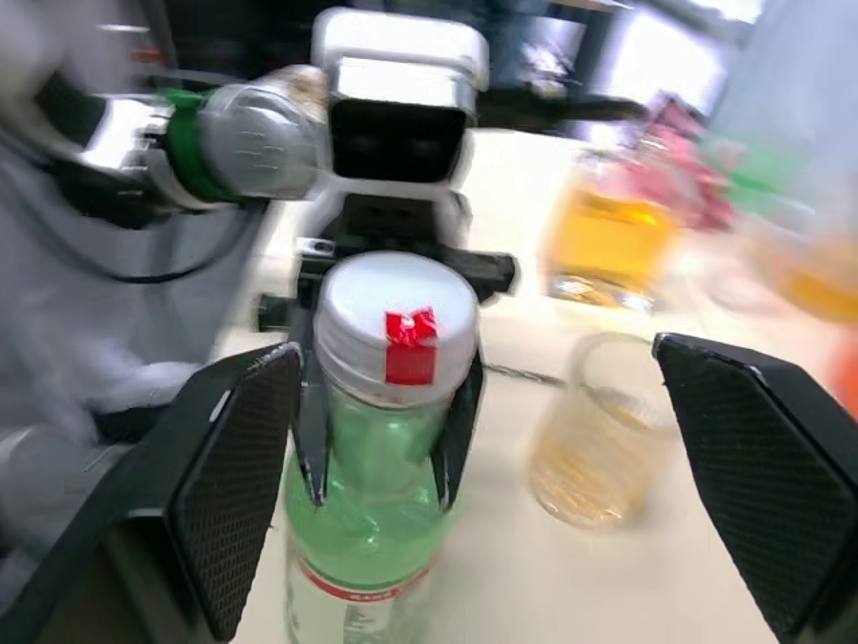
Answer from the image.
The cap at (397, 311) — how wide is it in reality?
A) 0.02 meters B) 0.04 meters

B

